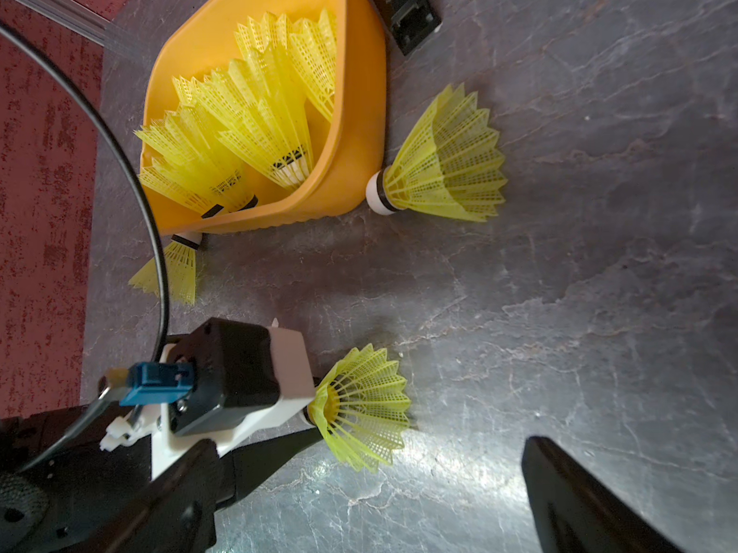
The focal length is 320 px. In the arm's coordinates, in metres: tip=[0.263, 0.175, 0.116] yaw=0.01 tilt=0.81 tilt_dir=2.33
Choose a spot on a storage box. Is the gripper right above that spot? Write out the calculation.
Storage box: at (359, 147)
Spot straight below the gripper: (480, 389)
Error right in the picture ~ -0.053 m
Error up in the picture ~ 0.129 m
Picture right, in the arm's axes = (cos(yaw), sin(yaw)) = (cos(0.01), sin(0.01)) = (1.000, 0.010)
Picture up, in the arm's axes = (-sin(yaw), cos(yaw)) = (-0.010, 1.000)
Move = error right * picture right + error up * picture up = -0.053 * (1.000, 0.010) + 0.129 * (-0.010, 1.000) = (-0.054, 0.128) m
Target = tip + move = (0.263, 0.175) + (-0.054, 0.128) = (0.209, 0.303) m
Length of the move = sqrt((-0.054)**2 + 0.128**2) = 0.139 m
Lined up (within 0.02 m)? 0.139 >= 0.02, so no
